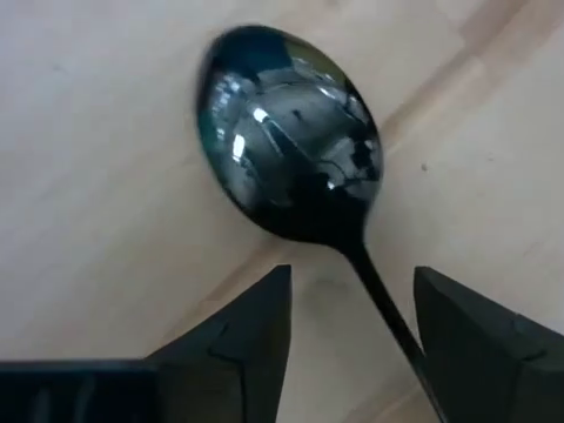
Query: What's the spatial distance between the point at <465, 78> and the dark spoon located at <290, 140> in millimetres? Digits only.
Result: 63
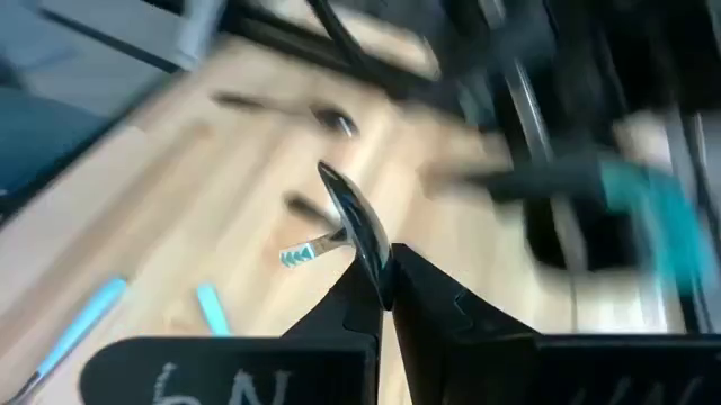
Query: What's the spatial distance between the point at <346, 259> and the point at <208, 81> in millimetres? Digits only.
Result: 335
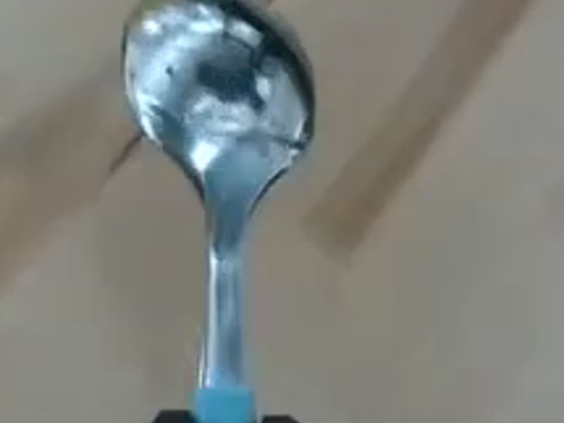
Query: What's the spatial distance between the point at <502, 111> and the blue-handled spoon located at <219, 111> in millimetres? Digits only.
Result: 76
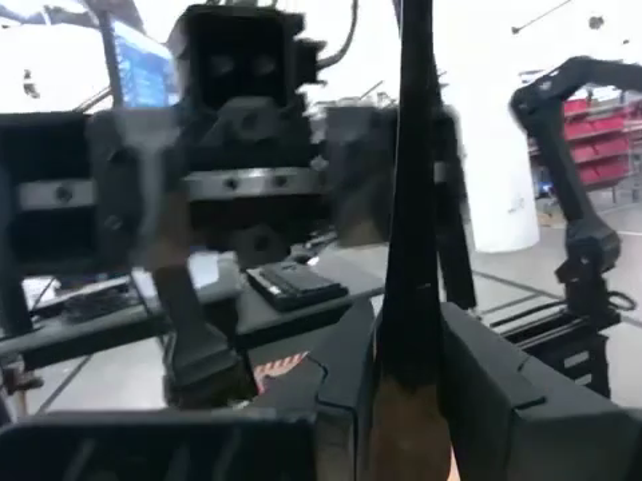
Query: What's the spatial distance between the point at <630, 214> and the dark brown spoon located at <404, 227> in millimetres? Digits only.
Result: 5329
